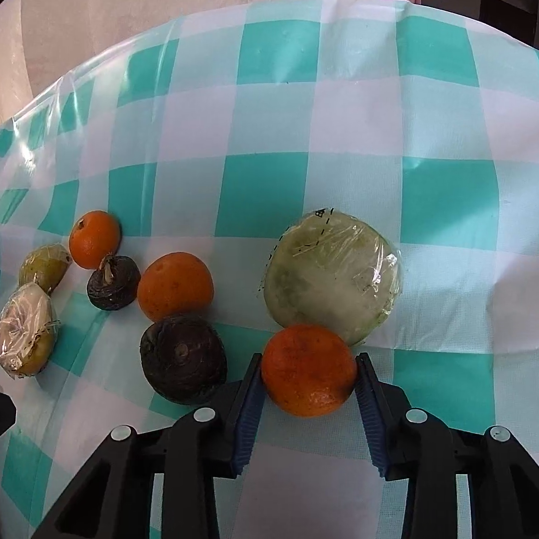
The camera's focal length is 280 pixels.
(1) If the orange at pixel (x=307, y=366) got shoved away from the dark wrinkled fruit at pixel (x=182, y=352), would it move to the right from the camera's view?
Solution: yes
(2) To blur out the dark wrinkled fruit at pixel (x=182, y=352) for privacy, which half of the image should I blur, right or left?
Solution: left
